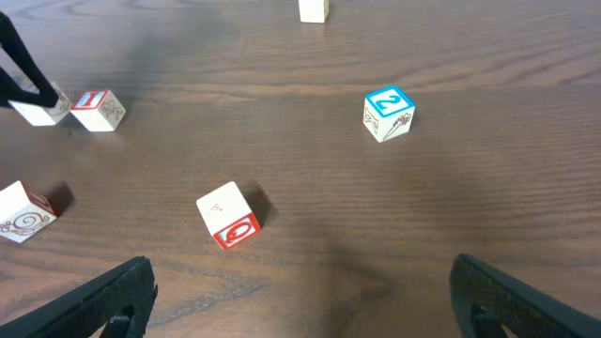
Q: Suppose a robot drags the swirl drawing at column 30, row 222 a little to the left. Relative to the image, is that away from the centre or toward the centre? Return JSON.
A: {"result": "away from the centre"}
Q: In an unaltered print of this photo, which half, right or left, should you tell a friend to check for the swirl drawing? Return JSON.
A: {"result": "left"}
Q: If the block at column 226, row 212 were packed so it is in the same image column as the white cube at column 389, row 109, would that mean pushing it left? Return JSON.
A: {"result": "no"}
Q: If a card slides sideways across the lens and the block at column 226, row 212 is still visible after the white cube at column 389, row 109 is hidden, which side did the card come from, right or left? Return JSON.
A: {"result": "right"}
